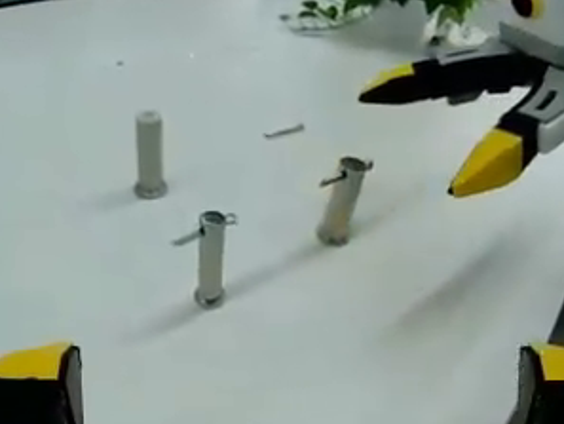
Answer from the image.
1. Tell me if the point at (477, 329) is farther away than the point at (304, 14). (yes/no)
No.
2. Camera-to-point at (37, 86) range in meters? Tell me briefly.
The point at (37, 86) sits about 0.421 m away.
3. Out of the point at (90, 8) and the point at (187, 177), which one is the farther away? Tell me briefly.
That would be the point at (90, 8).
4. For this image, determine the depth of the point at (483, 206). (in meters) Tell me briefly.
Depth: 0.375 m.
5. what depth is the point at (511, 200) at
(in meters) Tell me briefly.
Estimated at 0.395 m.
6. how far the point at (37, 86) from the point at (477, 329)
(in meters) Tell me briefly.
~0.531 m
